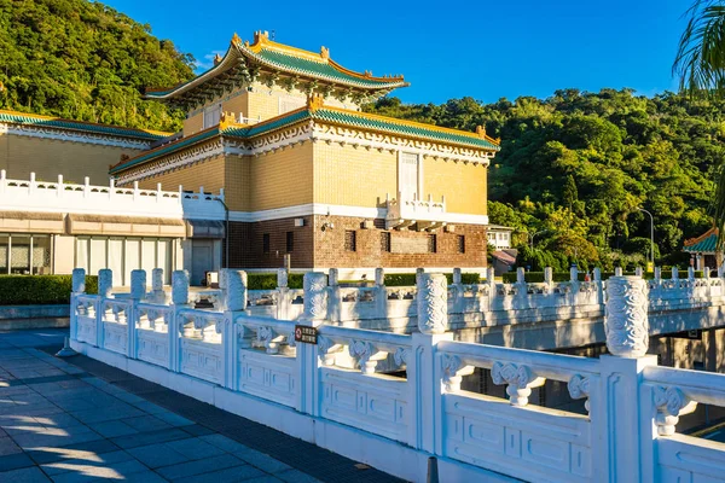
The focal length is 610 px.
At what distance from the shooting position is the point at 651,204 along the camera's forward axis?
69250 millimetres

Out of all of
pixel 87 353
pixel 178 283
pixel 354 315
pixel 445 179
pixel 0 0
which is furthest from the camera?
pixel 0 0

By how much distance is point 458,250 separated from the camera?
30703 mm

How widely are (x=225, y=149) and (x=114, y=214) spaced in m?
5.85

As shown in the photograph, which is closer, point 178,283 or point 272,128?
point 178,283

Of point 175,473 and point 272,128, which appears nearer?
point 175,473

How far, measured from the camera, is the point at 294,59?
32.6m

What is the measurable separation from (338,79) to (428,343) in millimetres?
28498

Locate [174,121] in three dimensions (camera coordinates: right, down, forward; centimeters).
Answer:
(-2067, -1323, 6700)

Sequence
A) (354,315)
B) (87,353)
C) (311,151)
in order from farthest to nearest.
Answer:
(311,151)
(354,315)
(87,353)

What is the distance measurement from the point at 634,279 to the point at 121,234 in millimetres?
25133

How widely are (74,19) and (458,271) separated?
73838 millimetres

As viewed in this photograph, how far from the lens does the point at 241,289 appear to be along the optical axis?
7867mm

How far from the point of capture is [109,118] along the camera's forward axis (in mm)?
61688

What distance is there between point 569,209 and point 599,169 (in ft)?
31.7

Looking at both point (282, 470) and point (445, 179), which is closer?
point (282, 470)

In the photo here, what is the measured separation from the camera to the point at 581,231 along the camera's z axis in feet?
213

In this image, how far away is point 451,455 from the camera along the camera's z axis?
4.96m

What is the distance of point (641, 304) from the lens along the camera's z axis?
394 centimetres

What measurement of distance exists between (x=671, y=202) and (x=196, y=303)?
65871 mm

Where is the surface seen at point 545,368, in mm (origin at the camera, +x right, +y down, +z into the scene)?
(1321, 920, 4395)

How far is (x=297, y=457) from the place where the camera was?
19.1 ft

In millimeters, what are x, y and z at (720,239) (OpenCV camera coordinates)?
(3201, -16, 5441)
